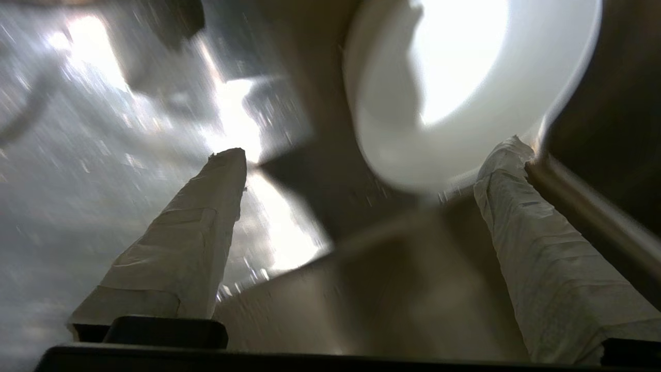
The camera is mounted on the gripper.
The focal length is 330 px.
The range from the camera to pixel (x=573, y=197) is 27.1 cm.
